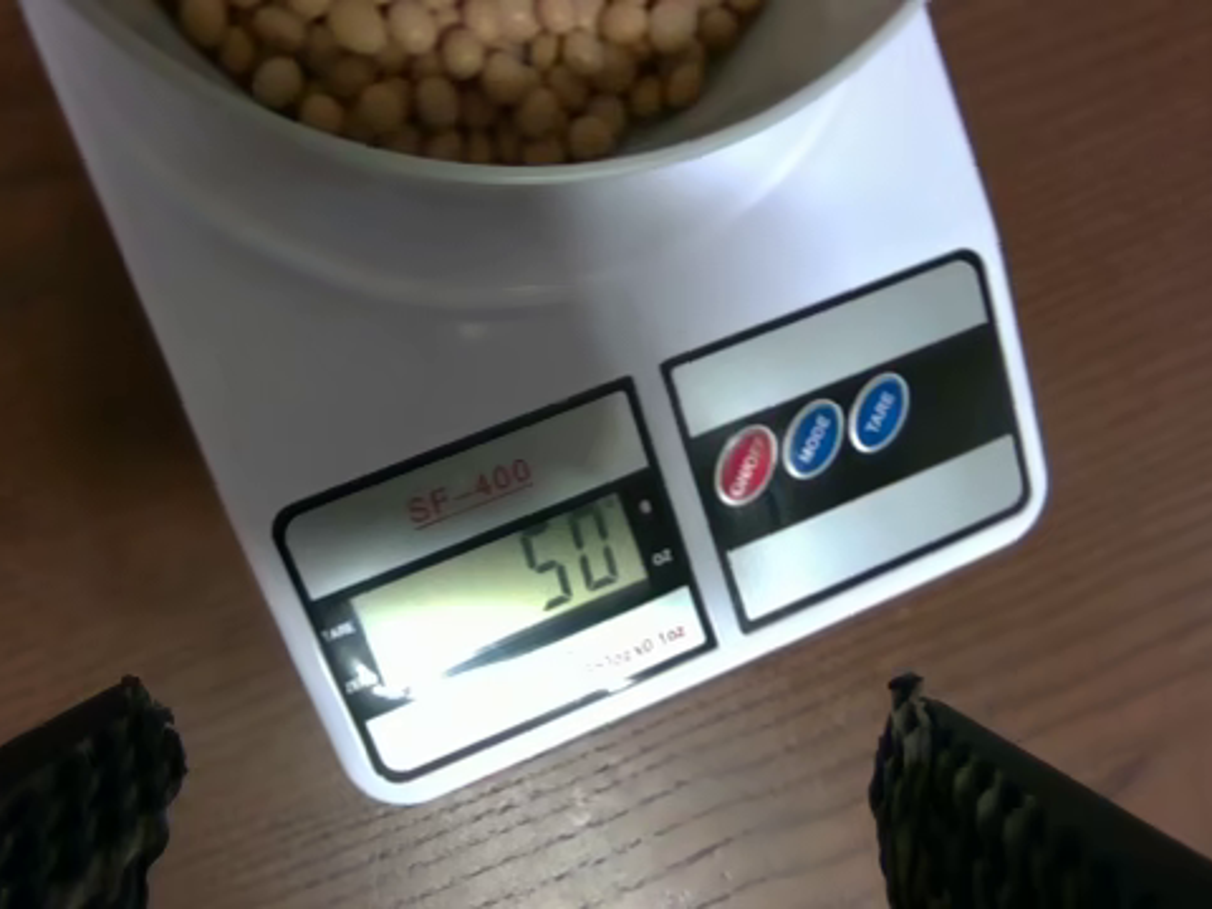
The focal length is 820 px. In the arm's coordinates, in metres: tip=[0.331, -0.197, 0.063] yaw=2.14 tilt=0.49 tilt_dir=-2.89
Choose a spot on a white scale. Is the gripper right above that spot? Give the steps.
White scale: pixel (582, 481)
Where the gripper would land: (477, 643)
Gap right in the picture: about 0.018 m
Gap up in the picture: about 0.030 m
Picture right, in the arm's axes = (cos(yaw), sin(yaw)) = (cos(2.14), sin(2.14)) = (-0.539, 0.842)
Picture up, in the arm's axes = (-sin(yaw), cos(yaw)) = (-0.842, -0.539)
Move = gap right * picture right + gap up * picture up = 0.018 * (-0.539, 0.842) + 0.030 * (-0.842, -0.539) = (-0.035, -0.001) m
Goal = tip + move = (0.331, -0.197) + (-0.035, -0.001) = (0.296, -0.198) m
Distance to move = sqrt((-0.035)^2 + (-0.001)^2) = 0.035 m
Lined up (within 0.02 m)? 0.035 >= 0.02, so no
